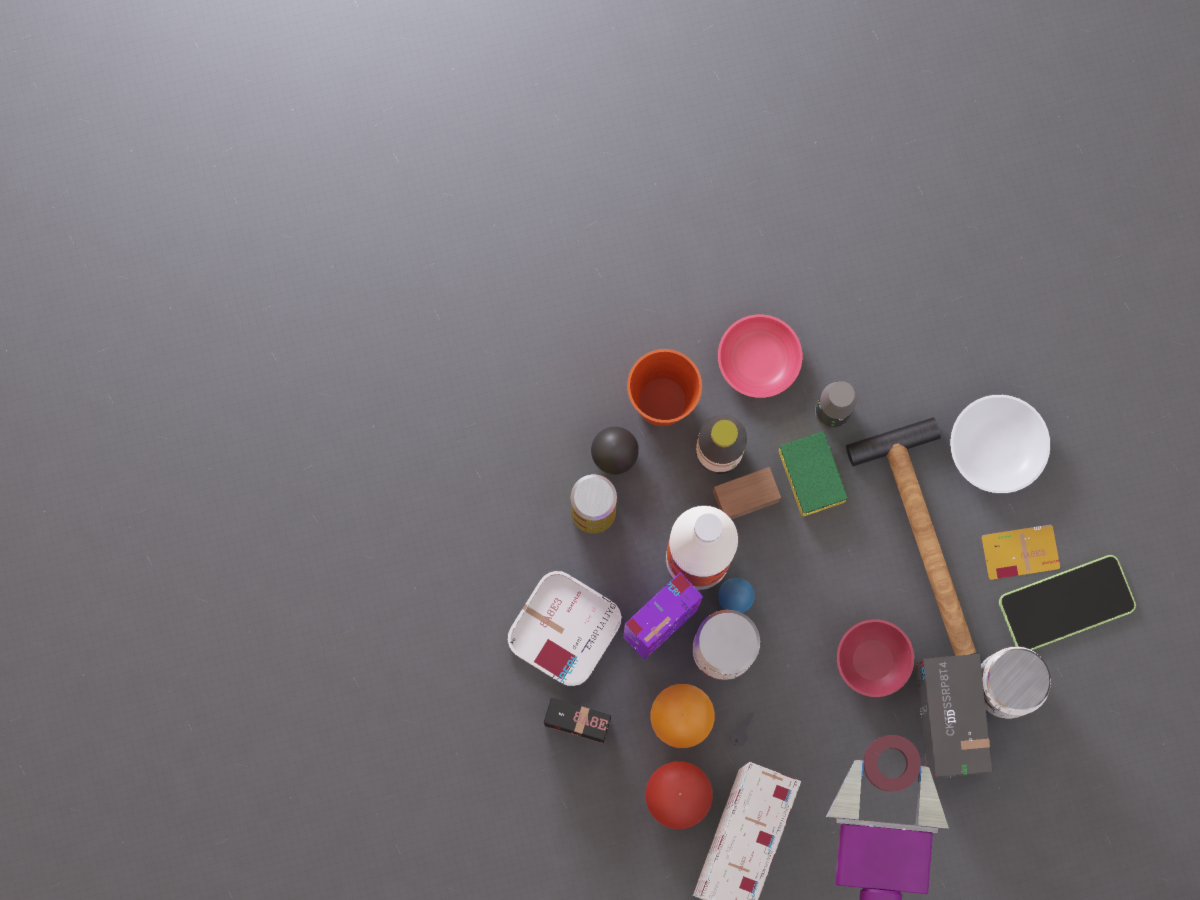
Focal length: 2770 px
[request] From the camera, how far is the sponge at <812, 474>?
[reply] about 3.27 m
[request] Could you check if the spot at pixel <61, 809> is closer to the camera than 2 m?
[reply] nope
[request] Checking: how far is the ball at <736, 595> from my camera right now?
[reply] about 3.24 m
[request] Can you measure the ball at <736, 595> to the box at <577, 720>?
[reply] about 0.24 m
